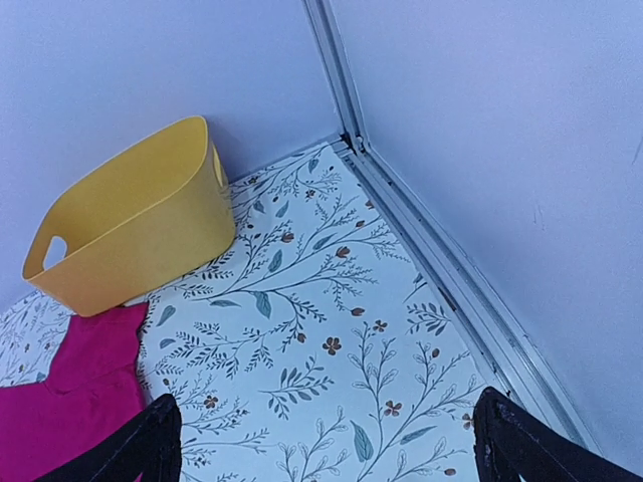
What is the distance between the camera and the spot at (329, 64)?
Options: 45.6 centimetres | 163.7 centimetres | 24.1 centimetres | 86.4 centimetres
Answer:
45.6 centimetres
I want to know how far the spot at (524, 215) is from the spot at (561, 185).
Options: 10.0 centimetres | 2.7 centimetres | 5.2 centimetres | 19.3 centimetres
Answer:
5.2 centimetres
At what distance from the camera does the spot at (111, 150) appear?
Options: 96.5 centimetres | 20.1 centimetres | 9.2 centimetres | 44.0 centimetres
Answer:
44.0 centimetres
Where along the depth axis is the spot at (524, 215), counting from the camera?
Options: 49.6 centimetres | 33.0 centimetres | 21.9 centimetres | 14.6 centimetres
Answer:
21.9 centimetres
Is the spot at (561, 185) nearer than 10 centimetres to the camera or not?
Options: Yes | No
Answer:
No
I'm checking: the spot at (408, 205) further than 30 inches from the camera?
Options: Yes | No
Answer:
No
